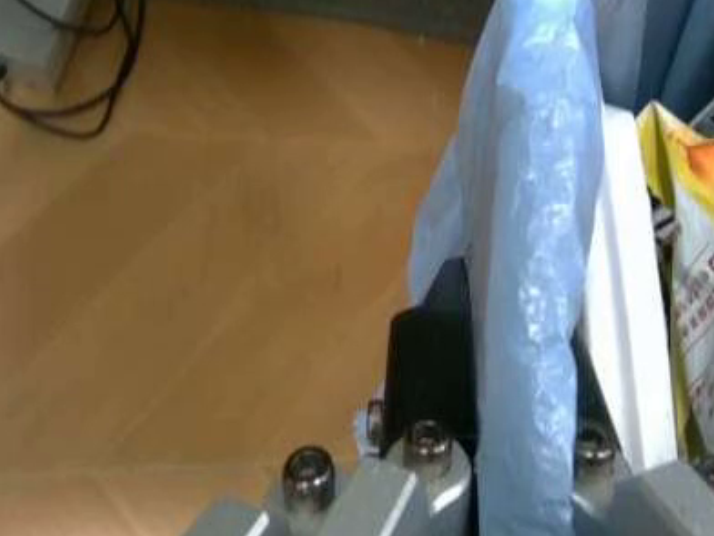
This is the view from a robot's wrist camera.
real distance the point at <20, 62> to the point at <91, 70> ... 3.7 inches
the point at <387, 301> depth estimate ... 35.0 inches
Distance (the point at <186, 163>, the point at <48, 77>) ... 8.3 inches
depth order the point at <20, 62> vs the point at <10, 398> - farther ... the point at <20, 62>
